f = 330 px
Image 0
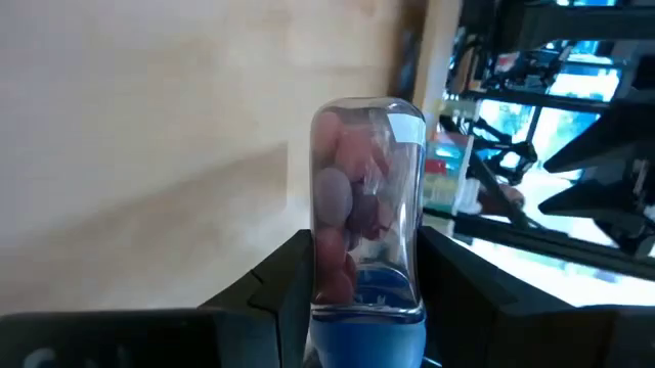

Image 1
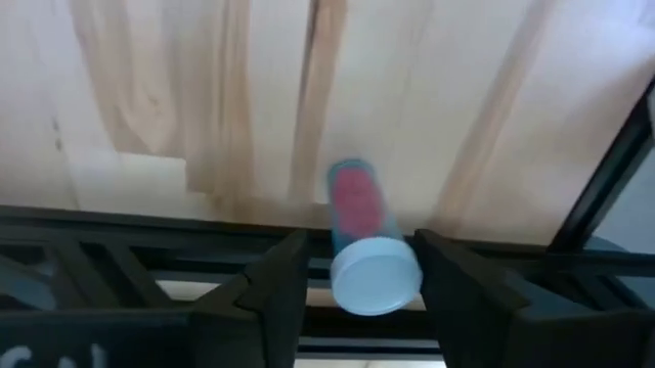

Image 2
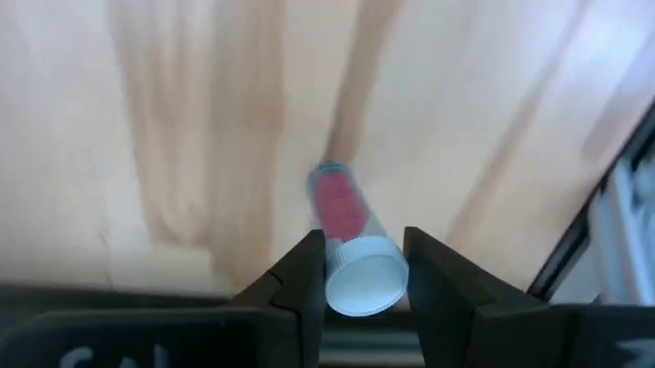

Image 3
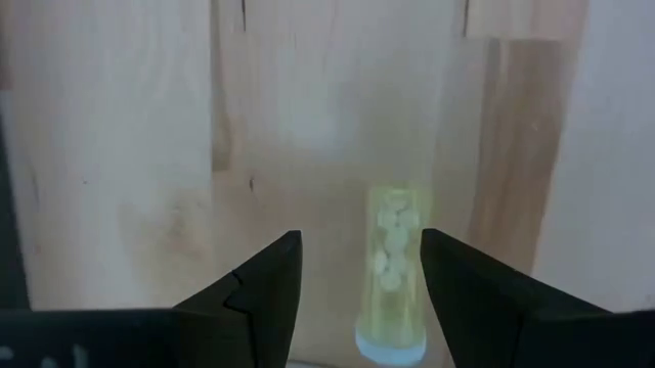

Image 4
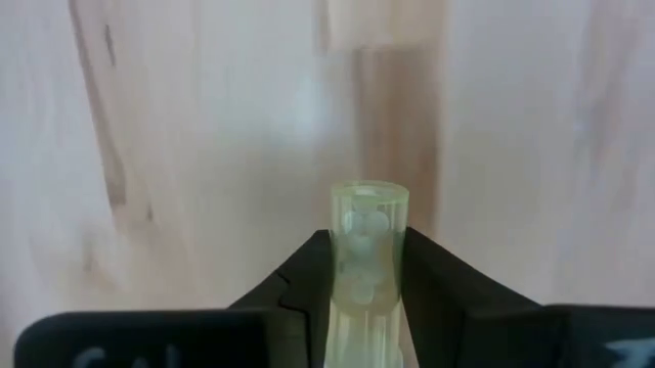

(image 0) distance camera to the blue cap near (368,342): 8.8 cm.
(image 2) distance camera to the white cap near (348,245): 9.0 cm.
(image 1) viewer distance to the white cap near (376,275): 9.4 cm.
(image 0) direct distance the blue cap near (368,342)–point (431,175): 36.6 cm.
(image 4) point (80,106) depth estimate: 12.3 cm.
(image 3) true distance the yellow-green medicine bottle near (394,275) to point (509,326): 7.2 cm.
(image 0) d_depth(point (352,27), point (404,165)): 17.4 cm.
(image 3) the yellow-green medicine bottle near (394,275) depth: 13.1 cm.
